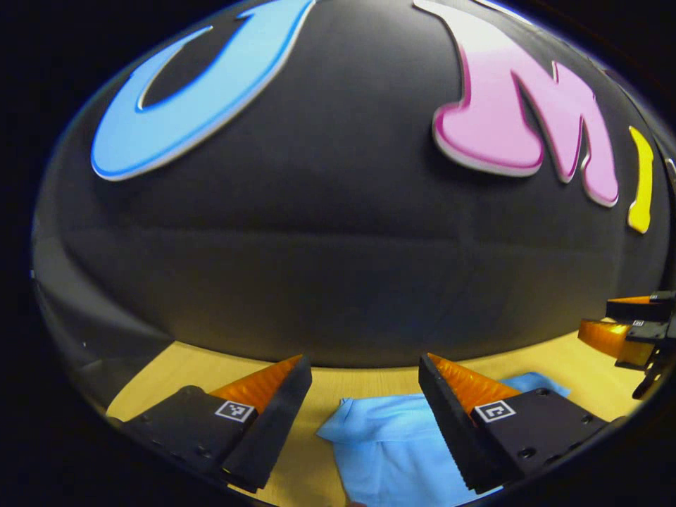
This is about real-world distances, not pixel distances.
**Measure point (472, 114) to point (224, 393), straight line.**
roughly 250 millimetres

**Can you tell how far point (472, 114) is from the camera?**
roughly 116 millimetres

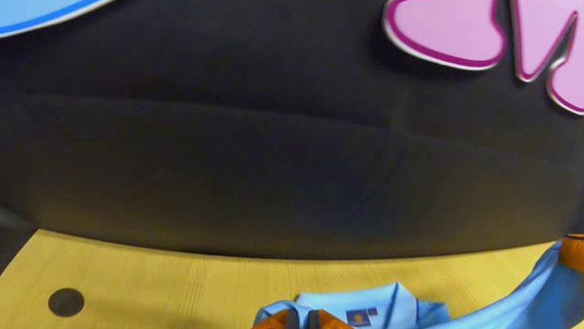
**Measure the wooden table located at (160, 313) to point (346, 176), straight line.**
roughly 260 millimetres

**Can you tell how far the wooden table located at (160, 313) is from the camera?**
roughly 267 millimetres

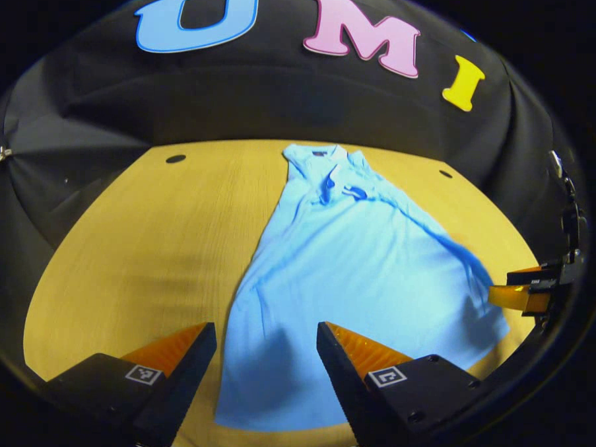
**Measure point (178, 362) to the light blue polo shirt located at (356, 268), straight line.**
roughly 212 millimetres

**Can you tell how far the light blue polo shirt located at (356, 268) is from the camera?**
roughly 240 millimetres

